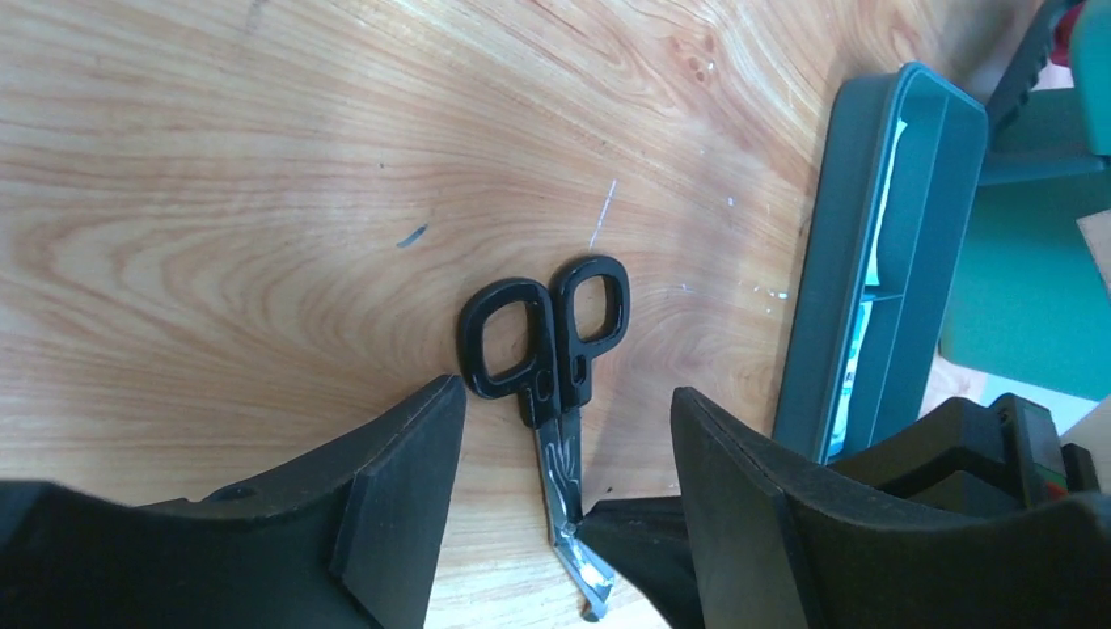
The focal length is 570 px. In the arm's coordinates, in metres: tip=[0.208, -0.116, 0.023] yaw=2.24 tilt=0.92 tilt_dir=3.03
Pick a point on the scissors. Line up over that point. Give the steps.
Scissors: at (549, 376)
Spot straight below the gripper: (519, 371)
Offset right in the image ~ 0.010 m
Offset up in the image ~ -0.004 m
Image right, in the arm's axes = (cos(yaw), sin(yaw)) = (cos(2.24), sin(2.24)) = (-0.620, 0.784)
Image up, in the arm's axes = (-sin(yaw), cos(yaw)) = (-0.784, -0.620)
Move = offset right * image right + offset up * image up = 0.010 * (-0.620, 0.784) + (-0.004) * (-0.784, -0.620) = (-0.003, 0.010) m
New position = tip + move = (0.208, -0.116) + (-0.003, 0.010) = (0.205, -0.106) m
Distance to move = sqrt((-0.003)**2 + 0.010**2) = 0.010 m
Lined up before moving (within 0.02 m)? 0.010 < 0.02, so yes
